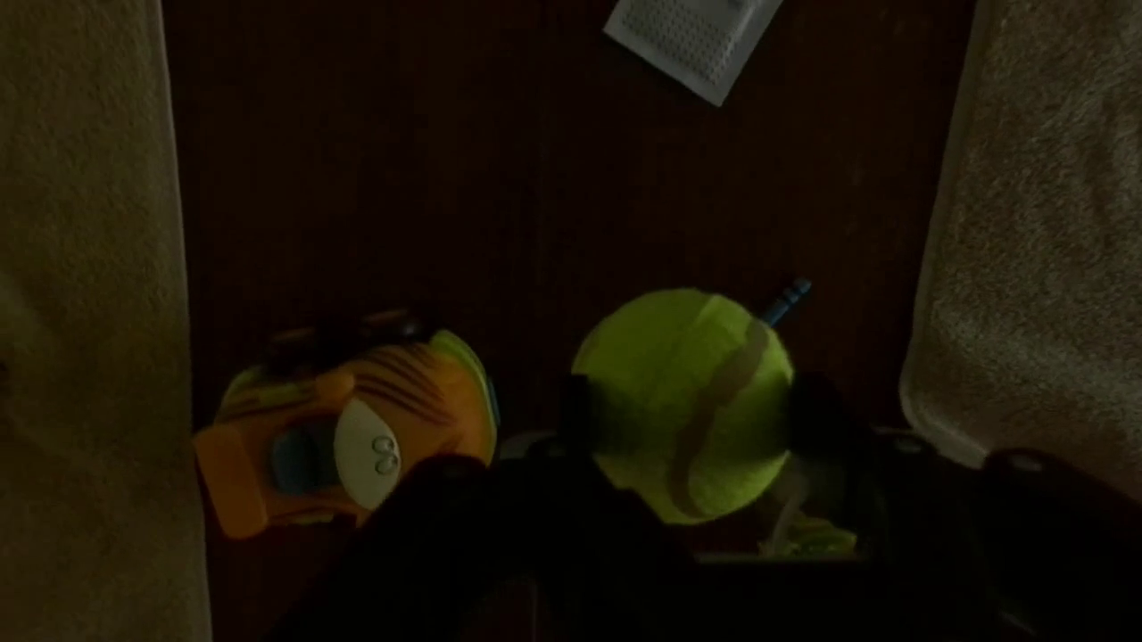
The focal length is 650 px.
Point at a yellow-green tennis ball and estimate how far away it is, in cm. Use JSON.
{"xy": [660, 351], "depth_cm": 16.4}
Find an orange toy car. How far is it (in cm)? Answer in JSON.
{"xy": [357, 428], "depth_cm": 26.6}
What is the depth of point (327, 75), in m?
0.295
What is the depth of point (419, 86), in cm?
29.8
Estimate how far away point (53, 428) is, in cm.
30.8
